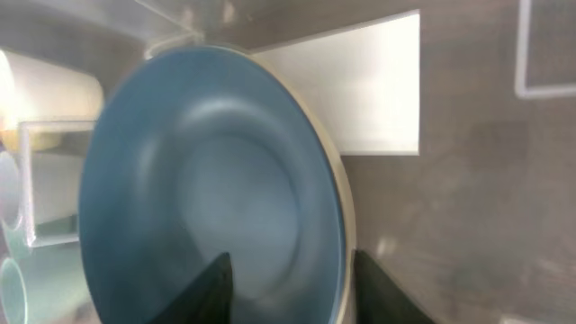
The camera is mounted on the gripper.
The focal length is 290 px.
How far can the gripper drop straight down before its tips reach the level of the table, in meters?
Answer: 0.088 m
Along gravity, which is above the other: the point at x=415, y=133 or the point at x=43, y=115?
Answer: The point at x=43, y=115
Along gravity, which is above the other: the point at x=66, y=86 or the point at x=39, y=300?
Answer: The point at x=39, y=300
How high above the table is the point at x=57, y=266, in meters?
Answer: 0.049 m
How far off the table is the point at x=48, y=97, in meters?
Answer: 0.048 m
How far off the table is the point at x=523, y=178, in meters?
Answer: 0.000 m
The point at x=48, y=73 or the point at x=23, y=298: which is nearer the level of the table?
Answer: The point at x=48, y=73
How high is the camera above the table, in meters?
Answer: 0.166 m
